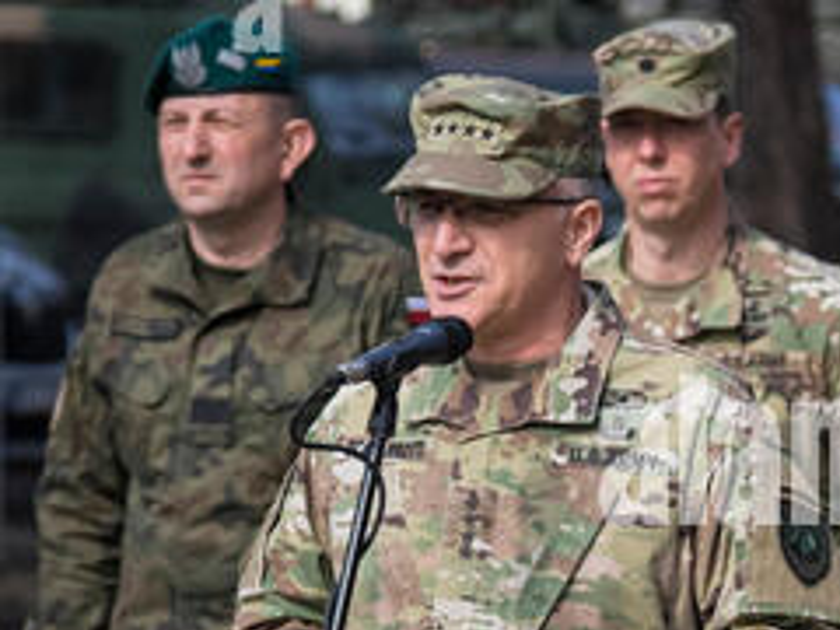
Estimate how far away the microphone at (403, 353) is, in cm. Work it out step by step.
Edge pixels: (336, 370), (472, 331)
Physical size across the view ≈ 18.2 cm
Size in the image = √((472 − 336)² + (370 − 331)²) = 141 px
Focal length ≈ 6620 px
Depth = focal length × physical size ÷ size in the image = 6620 × 18.2 ÷ 141 = 854.5 cm
